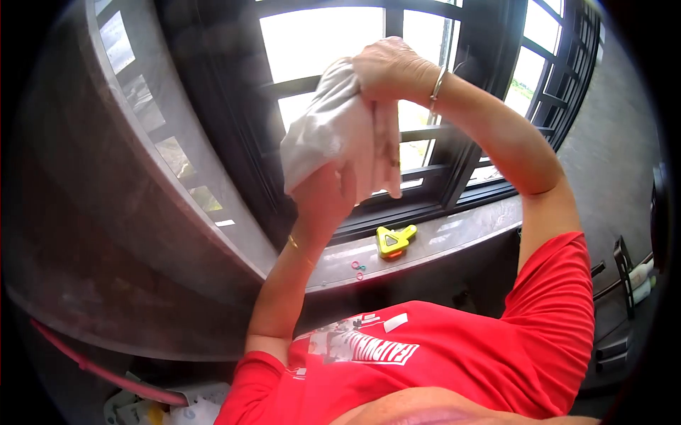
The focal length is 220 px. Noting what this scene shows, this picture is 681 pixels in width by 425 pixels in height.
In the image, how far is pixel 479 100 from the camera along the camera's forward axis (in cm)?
16.6

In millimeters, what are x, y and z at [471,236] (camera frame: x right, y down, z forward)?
(451, 57, 605)

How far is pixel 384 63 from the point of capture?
0.19 metres

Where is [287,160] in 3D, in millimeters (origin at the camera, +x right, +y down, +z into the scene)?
(-60, -77, 282)

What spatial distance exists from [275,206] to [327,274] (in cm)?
23.0

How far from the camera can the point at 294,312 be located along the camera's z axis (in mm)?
336

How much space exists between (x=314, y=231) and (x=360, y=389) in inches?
8.73

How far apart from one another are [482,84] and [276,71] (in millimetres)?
388

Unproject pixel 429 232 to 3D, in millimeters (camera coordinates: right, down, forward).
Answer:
(296, 44, 624)

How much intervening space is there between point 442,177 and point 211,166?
0.56m

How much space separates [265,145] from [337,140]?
0.20 meters

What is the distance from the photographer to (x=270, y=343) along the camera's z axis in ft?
0.96

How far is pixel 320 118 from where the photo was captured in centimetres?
24.3

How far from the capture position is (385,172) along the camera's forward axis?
377 millimetres

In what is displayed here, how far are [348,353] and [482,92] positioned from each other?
13.41 inches

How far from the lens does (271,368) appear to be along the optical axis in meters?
0.22

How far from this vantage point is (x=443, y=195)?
0.60m

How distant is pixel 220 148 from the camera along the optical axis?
0.973 ft
